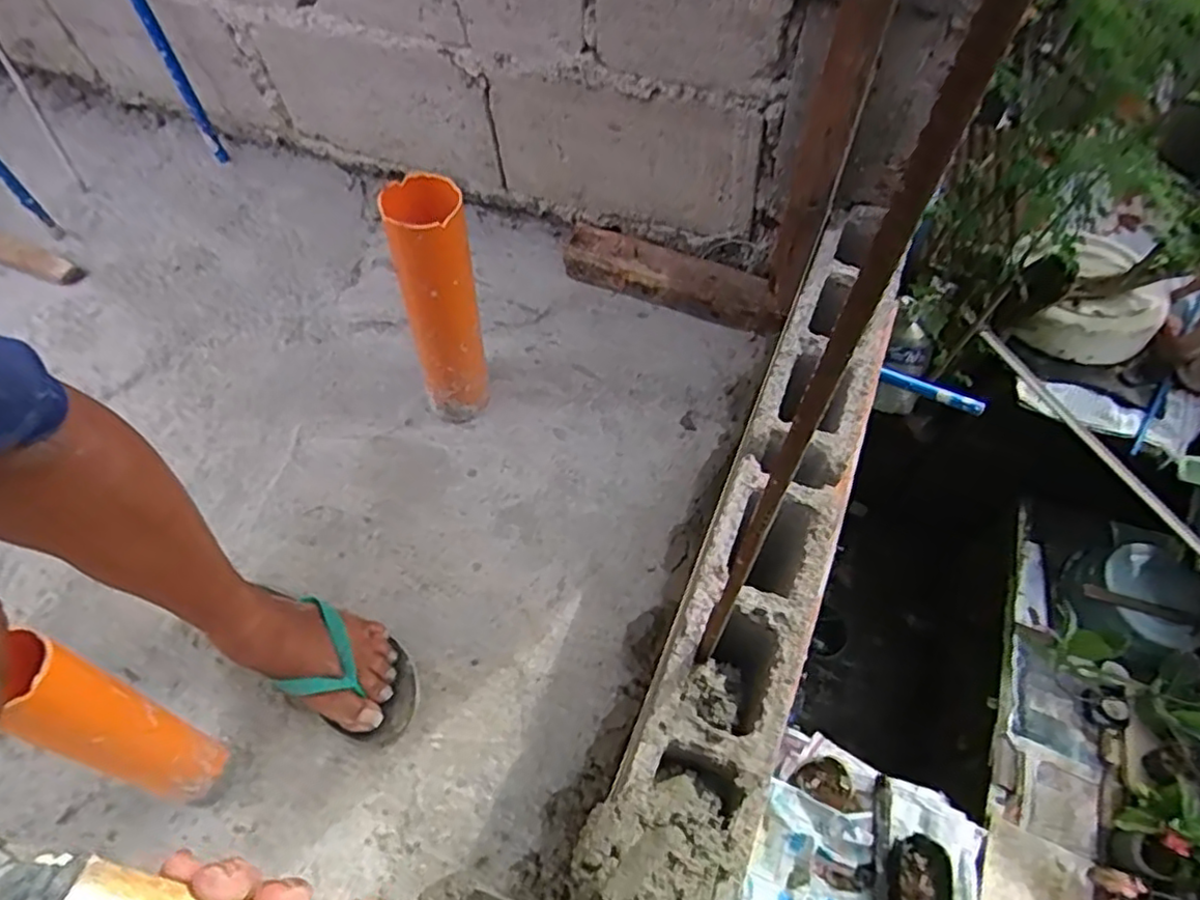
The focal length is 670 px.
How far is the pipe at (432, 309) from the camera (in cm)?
77.5
